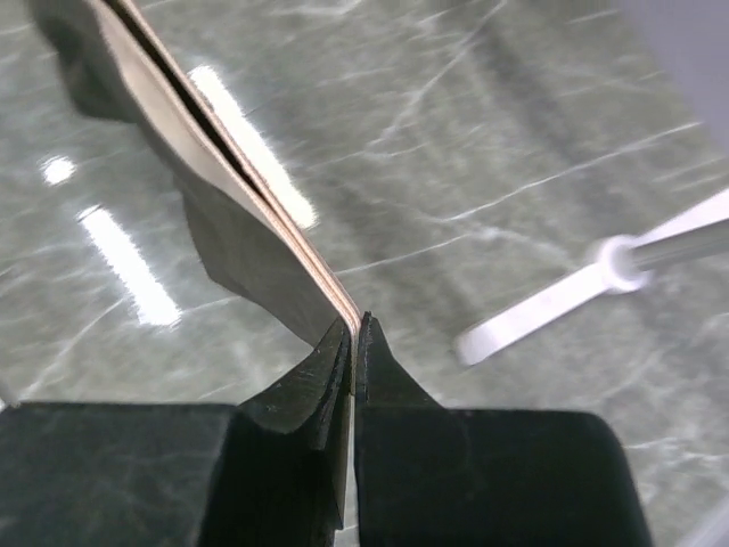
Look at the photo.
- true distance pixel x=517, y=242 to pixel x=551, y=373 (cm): 13.4
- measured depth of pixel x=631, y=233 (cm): 46.4
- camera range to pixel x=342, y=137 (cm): 43.1
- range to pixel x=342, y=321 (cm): 13.4
